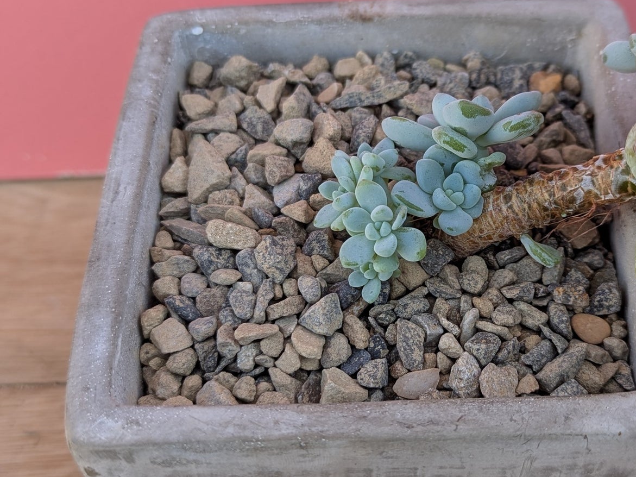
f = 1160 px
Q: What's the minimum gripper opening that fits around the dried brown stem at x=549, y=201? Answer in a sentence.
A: I'd put it at 11 mm.
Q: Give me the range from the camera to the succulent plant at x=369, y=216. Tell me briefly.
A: 230 mm or so.
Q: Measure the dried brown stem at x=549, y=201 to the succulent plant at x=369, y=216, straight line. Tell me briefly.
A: 37 mm
